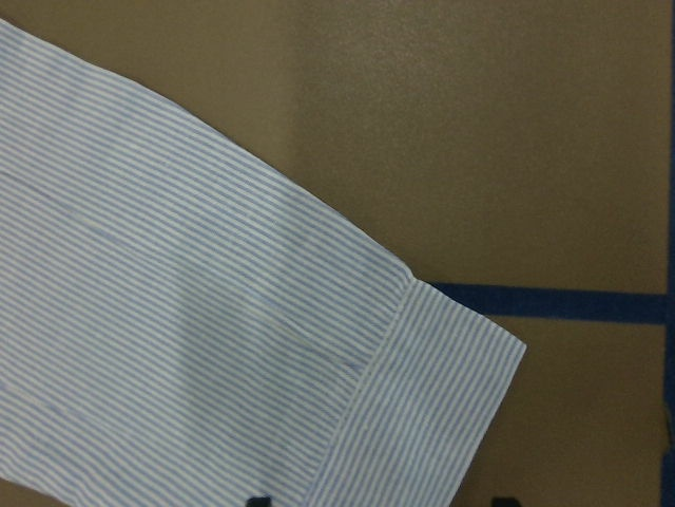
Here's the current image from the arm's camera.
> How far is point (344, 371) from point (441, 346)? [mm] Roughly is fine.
That's roughly 34 mm.
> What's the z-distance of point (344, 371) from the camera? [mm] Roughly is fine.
It's roughly 168 mm from the lens.
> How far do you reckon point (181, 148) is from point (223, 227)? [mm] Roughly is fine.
Roughly 33 mm.
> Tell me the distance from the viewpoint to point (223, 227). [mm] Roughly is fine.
Looks like 173 mm.
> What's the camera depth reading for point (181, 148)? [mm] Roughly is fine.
176 mm, roughly.
